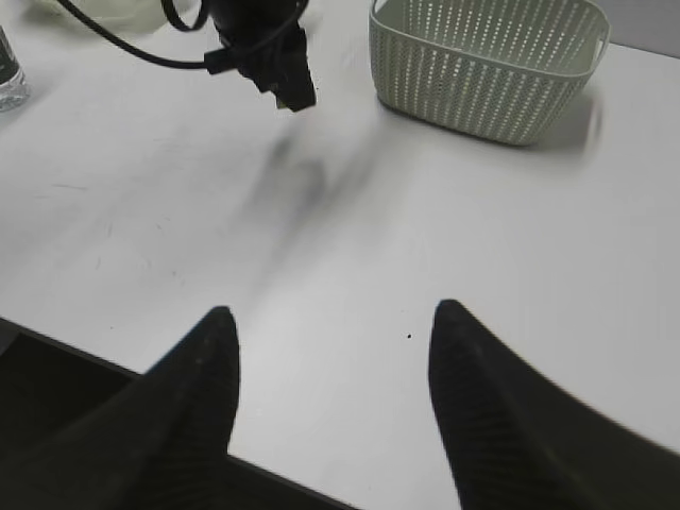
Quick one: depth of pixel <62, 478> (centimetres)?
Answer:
About 6.0 cm
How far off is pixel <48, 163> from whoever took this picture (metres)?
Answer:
About 0.459 m
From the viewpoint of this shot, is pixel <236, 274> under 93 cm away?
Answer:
Yes
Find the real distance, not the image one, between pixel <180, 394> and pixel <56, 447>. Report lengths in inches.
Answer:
About 0.7 in
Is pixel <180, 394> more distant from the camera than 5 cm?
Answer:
Yes
